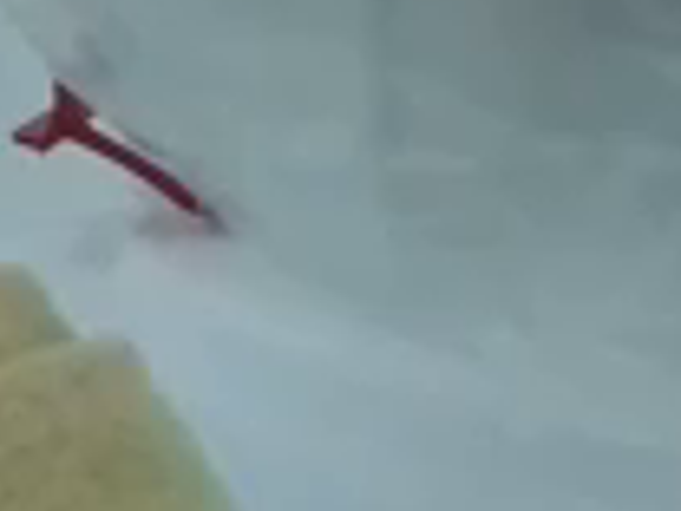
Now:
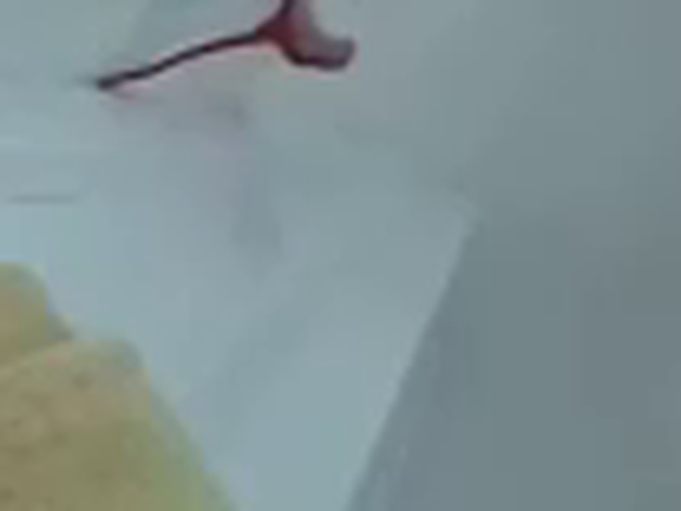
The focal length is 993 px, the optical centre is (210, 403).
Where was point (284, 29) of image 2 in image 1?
out of view
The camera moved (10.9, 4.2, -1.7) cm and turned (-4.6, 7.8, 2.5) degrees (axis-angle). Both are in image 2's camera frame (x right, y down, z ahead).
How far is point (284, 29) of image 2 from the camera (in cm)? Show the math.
Same point in image 1: out of view, so can't triangulate
Depth by eye: about 20.3 cm
